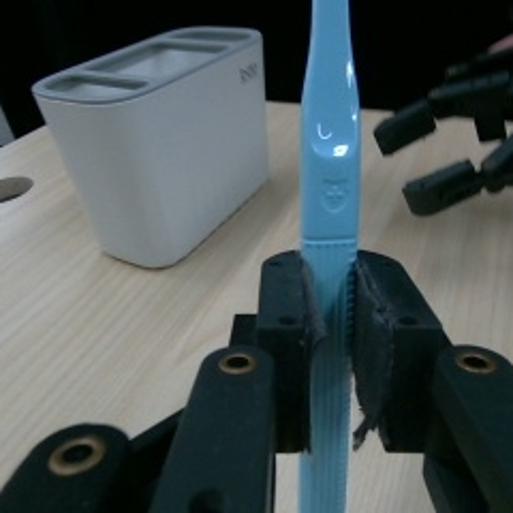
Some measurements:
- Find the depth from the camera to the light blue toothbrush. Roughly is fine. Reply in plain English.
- The depth is 85 mm.
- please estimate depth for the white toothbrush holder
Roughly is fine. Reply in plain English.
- Estimated at 254 mm.
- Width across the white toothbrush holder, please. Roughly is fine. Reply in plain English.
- Best guess: 139 mm.
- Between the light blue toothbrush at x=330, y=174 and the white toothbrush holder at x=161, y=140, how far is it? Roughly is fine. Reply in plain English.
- I'd say 193 mm.
